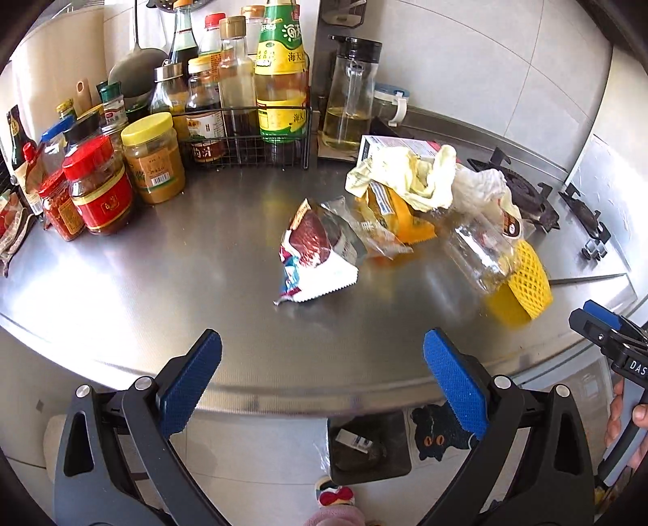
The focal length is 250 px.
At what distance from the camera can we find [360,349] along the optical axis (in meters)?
0.188

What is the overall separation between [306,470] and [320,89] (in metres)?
1.162

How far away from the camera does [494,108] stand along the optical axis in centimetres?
48.7

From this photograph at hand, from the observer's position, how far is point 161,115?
22.3cm

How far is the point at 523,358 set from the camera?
0.608 ft

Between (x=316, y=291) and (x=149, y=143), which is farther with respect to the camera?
(x=149, y=143)

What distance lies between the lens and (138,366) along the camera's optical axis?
0.150 metres

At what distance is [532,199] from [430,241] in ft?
0.997

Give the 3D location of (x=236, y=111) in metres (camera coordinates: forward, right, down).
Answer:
(0.275, -0.117, -0.199)

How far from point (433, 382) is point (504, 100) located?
0.761 m

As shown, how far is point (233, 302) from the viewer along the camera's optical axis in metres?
0.202

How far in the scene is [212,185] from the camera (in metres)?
0.303

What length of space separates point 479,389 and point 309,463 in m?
0.937

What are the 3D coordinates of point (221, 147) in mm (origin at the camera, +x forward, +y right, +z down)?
(309, -147, -161)

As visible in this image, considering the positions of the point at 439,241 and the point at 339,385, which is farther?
the point at 439,241

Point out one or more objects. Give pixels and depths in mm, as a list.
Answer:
- steel countertop (170,258): 222 mm
- red-and-white foil snack bag (314,251): 179 mm
- orange wrapper (400,218): 237 mm

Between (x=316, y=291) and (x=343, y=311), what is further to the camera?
(x=343, y=311)

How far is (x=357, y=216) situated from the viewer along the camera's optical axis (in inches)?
10.47
